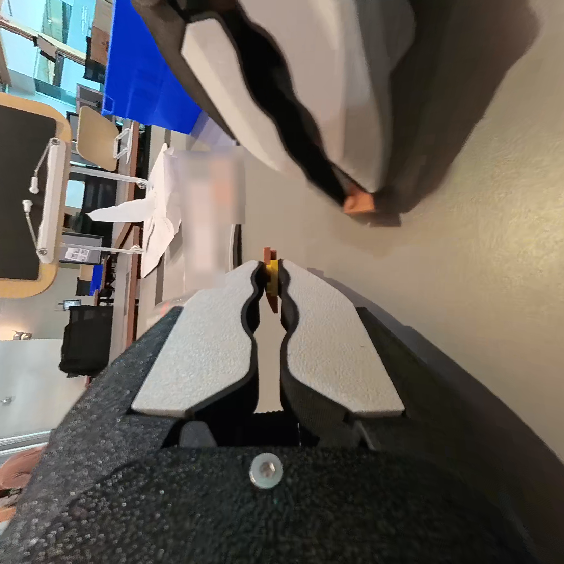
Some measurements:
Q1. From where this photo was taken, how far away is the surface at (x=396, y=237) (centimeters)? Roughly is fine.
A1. approximately 12 cm

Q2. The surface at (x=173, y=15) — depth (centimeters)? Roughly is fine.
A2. approximately 11 cm

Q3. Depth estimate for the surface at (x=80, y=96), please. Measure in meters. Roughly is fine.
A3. approximately 2.32 m

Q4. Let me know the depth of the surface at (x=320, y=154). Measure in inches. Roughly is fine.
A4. approximately 5 in

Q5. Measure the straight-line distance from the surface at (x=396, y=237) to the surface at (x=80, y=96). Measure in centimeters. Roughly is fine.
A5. approximately 327 cm

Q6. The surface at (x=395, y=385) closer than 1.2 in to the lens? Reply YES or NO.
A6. NO

